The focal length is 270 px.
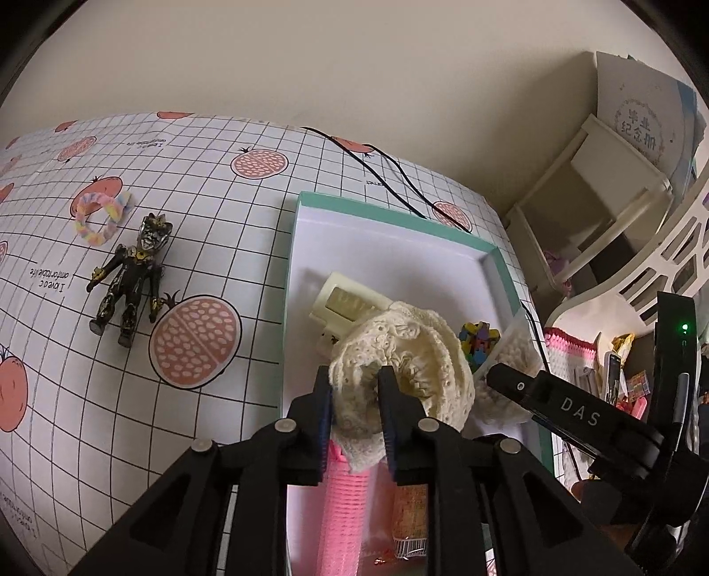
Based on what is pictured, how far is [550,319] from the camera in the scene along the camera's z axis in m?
0.30

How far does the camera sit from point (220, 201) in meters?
0.22

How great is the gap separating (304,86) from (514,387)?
0.44 m

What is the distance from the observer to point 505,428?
20.1cm

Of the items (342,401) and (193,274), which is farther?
(193,274)

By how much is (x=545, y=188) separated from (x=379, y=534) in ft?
1.96

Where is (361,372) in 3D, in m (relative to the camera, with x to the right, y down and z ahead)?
(0.004, 0.029, 0.115)

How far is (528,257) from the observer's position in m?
0.42

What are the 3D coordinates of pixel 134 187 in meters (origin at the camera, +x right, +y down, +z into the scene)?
(-0.226, -0.121, 0.193)

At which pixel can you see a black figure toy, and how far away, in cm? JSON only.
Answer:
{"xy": [129, 283], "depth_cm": 13.1}

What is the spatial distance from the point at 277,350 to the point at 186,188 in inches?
7.42

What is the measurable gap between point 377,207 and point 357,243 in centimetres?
3.8

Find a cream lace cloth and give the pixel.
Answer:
(411,346)

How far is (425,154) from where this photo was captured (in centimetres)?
40.4

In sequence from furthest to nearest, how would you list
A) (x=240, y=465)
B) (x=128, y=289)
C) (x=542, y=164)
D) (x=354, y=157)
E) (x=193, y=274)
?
1. (x=542, y=164)
2. (x=354, y=157)
3. (x=193, y=274)
4. (x=128, y=289)
5. (x=240, y=465)

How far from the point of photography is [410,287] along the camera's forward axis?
239mm

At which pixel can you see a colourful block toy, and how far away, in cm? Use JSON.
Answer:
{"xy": [479, 343], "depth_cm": 19.1}

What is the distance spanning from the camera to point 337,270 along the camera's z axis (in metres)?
0.22

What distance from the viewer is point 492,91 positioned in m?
0.29

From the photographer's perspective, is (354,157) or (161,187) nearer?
(161,187)

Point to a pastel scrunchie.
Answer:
(102, 215)
